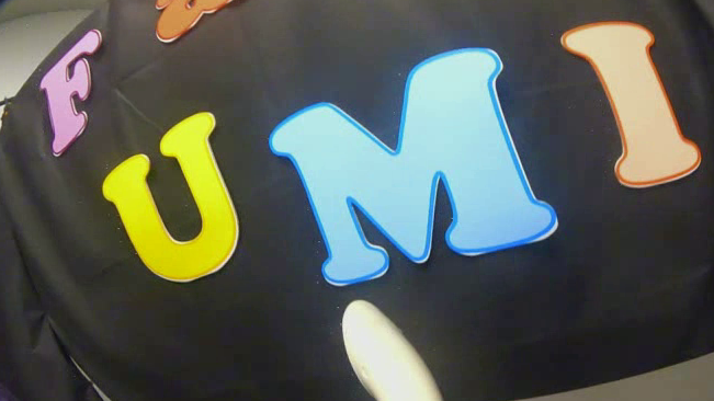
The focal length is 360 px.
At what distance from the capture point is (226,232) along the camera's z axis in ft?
1.919

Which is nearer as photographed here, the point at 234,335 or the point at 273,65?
the point at 273,65

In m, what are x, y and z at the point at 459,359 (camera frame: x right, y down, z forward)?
(0.162, 0.289, 0.504)

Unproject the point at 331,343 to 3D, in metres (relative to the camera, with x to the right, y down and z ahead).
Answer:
(-0.048, 0.274, 0.564)

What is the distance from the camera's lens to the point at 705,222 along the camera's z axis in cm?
36.4

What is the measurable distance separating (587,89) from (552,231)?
0.244 metres

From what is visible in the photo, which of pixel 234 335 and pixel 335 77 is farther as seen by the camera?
pixel 234 335

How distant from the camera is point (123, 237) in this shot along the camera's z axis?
0.645 metres

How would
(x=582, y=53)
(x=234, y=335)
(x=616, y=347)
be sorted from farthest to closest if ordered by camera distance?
(x=234, y=335) → (x=616, y=347) → (x=582, y=53)

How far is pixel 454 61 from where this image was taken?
1.491 feet

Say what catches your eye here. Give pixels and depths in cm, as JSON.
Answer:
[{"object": "black cloth wall", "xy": [677, 288], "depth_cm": 39.3}]

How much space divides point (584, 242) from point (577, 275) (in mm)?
58

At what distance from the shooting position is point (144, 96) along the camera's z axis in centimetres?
60.1

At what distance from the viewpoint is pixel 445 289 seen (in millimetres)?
500

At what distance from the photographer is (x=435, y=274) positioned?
0.501 meters

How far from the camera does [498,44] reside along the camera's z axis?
43.4cm

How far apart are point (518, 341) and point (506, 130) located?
365 millimetres

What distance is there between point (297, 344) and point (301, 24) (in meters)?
0.620
